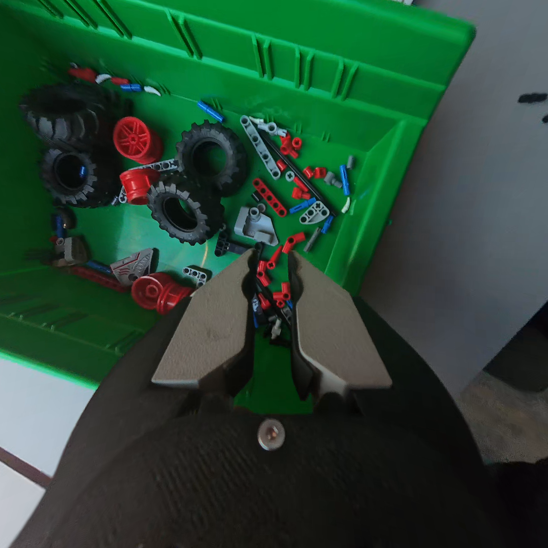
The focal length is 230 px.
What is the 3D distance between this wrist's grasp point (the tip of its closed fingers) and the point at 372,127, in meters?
0.107

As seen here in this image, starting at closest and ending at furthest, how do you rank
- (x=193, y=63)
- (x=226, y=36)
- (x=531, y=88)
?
1. (x=226, y=36)
2. (x=193, y=63)
3. (x=531, y=88)

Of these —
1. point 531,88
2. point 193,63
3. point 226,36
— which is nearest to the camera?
point 226,36

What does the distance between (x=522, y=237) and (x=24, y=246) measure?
426 mm

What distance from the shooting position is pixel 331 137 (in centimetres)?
18.3

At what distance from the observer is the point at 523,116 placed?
17.6 cm

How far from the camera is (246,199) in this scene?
0.203 metres

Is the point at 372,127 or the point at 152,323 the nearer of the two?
the point at 372,127

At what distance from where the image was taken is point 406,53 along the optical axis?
102mm

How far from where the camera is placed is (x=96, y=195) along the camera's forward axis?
0.194m

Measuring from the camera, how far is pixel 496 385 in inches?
42.78

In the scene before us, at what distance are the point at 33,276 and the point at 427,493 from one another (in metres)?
0.292

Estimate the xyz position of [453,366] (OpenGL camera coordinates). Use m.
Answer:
(0.167, -0.086, -0.215)

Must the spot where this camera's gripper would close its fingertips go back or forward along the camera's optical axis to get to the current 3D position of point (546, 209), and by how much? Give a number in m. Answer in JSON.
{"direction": "forward", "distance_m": 0.033}

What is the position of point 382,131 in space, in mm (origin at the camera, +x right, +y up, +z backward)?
(74, 97, -156)

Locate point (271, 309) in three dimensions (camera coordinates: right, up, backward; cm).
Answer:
(-0.3, -3.4, -21.6)

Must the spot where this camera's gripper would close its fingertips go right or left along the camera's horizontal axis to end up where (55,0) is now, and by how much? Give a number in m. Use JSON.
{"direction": "left", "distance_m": 0.128}

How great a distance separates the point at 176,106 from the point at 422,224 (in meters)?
0.232

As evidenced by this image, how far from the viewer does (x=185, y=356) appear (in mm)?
71

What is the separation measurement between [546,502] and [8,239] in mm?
505

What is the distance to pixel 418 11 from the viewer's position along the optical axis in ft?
0.293

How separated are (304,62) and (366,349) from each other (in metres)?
0.147

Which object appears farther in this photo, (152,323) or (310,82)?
(152,323)

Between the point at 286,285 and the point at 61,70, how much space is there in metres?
0.258

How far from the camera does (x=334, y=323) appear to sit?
0.082m

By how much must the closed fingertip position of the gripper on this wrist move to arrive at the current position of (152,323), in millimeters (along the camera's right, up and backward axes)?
(-102, -57, -42)
